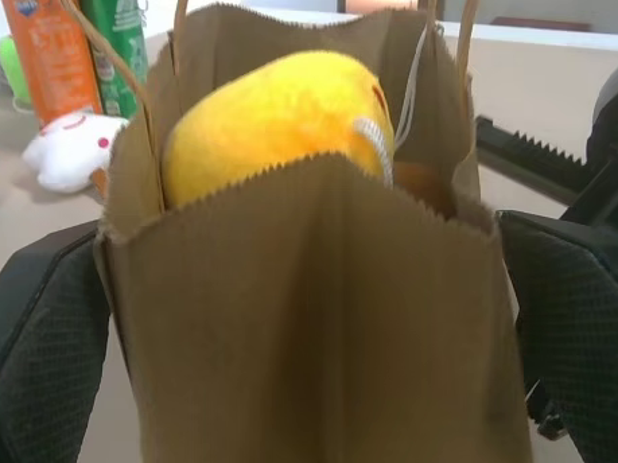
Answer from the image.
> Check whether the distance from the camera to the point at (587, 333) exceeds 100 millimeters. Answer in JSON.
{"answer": false}
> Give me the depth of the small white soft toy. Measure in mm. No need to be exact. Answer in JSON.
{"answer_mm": 365}
